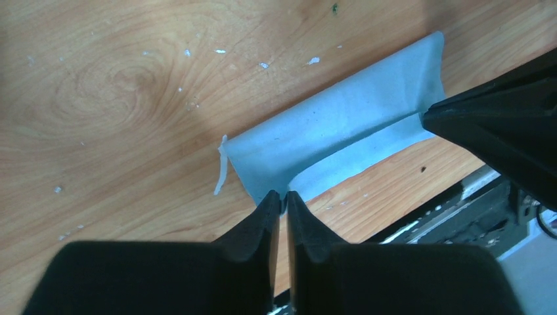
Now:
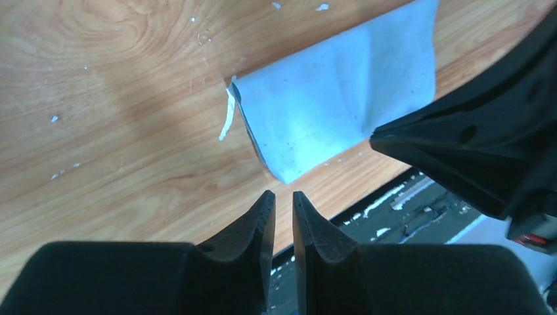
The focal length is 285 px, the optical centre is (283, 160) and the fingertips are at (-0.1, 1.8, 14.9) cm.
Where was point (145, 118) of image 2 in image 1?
[141, 181]
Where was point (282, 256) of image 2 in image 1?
[282, 297]
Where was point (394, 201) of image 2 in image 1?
[408, 236]
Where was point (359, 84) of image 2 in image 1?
[360, 130]
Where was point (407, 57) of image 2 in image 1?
[413, 97]
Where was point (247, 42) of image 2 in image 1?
[237, 103]
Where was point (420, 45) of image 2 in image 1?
[427, 84]
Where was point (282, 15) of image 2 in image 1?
[270, 73]
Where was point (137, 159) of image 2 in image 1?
[136, 218]
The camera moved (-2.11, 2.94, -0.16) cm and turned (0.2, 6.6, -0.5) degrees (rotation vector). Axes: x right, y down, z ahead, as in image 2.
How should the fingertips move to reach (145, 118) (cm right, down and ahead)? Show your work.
Match in image 1: (141, 181)
Lens distortion: small
With the camera's turn undone = (141, 181) rotated by (-0.2, -6.6, 0.5) degrees = (97, 182)
Shift in y = 182 - 118 = 64 px
Pixels from centre = 182 - 160 = 22 px
Depth = (focal length * move down - pixels from centre * move ahead) / shift = (285 * 2.94 - 22 * (-0.16)) / 64 = (837.9 - (-3.52)) / 64 = 841.42 / 64 = 13.1 cm
Right of the camera = (x - centre x) * depth / focal length = (145 - 283) * 13.1 / 285 = -6.3 cm
Down from the camera = (y - centre y) * depth / focal length = (118 - 160) * 13.1 / 285 = -1.9 cm
Offset = (right, down, depth) - fingertips = (-6.3, -1.9, 13.1) - (-0.1, 1.8, 14.9) = (-6.2, -3.7, -1.8) cm
Between the fingers? no
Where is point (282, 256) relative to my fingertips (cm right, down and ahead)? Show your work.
Match in image 1: (282, 297)
Lens distortion: small
With the camera's turn undone = (282, 297) rotated by (-0.2, -6.6, 0.5) degrees = (248, 299)
Shift in y = 299 - 256 = 43 px
Pixels from centre = 299 - 160 = 139 px
Depth = (focal length * move down - pixels from centre * move ahead) / shift = (285 * 2.94 - 139 * (-0.16)) / 43 = (837.9 - (-22.24)) / 43 = 860.14 / 43 = 20.0 cm
Right of the camera = (x - centre x) * depth / focal length = (282 - 283) * 20.0 / 285 = -0.1 cm
Down from the camera = (y - centre y) * depth / focal length = (256 - 160) * 20.0 / 285 = 6.7 cm
Offset = (right, down, depth) - fingertips = (-0.1, 6.7, 20.0) - (-0.1, 1.8, 14.9) = (0.0, 4.9, 5.1) cm
Between the fingers? no
